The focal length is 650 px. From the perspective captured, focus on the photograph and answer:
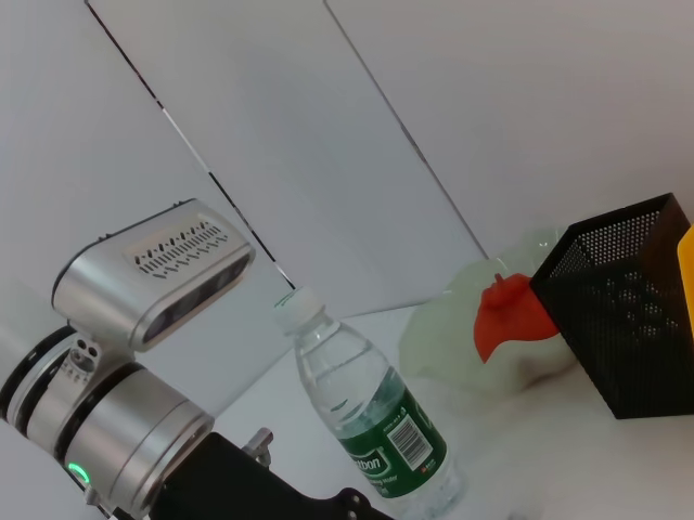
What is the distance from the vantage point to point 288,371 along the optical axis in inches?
36.62

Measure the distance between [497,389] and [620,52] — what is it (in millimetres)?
268

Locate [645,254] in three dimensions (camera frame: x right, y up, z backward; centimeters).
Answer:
(15.5, 0.4, -35.2)

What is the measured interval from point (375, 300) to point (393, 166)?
0.813ft

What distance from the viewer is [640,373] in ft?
1.283

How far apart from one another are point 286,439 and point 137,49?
0.578 meters

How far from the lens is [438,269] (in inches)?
30.82

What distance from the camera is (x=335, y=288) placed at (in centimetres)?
96.4

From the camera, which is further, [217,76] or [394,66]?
[217,76]

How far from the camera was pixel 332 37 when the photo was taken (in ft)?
2.203

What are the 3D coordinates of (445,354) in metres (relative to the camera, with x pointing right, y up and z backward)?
(0.083, -0.085, -0.600)

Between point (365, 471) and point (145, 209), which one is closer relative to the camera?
point (365, 471)

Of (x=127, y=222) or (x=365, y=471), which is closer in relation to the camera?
(x=365, y=471)

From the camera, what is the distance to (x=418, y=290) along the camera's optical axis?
83.5 cm

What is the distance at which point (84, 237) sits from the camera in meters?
0.889

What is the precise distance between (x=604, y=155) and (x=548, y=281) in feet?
0.672

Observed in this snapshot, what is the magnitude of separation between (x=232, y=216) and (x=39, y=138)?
28.0 centimetres

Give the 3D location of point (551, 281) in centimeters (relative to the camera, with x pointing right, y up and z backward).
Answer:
(11.7, -1.2, -39.1)

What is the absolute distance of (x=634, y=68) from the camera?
487 millimetres

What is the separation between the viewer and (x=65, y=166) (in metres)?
0.887

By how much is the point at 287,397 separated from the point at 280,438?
0.109 meters

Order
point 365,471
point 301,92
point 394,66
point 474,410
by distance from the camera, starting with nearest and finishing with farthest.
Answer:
point 365,471 → point 474,410 → point 394,66 → point 301,92

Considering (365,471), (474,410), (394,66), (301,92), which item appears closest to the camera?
(365,471)
